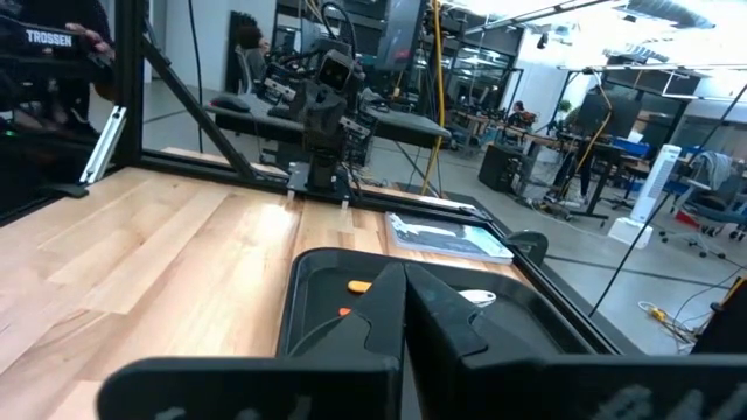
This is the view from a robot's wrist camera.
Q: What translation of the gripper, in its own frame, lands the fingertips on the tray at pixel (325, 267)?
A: 3.0 inches to the left; 8.0 inches down; 14.8 inches forward
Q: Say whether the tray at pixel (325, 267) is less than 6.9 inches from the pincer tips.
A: No
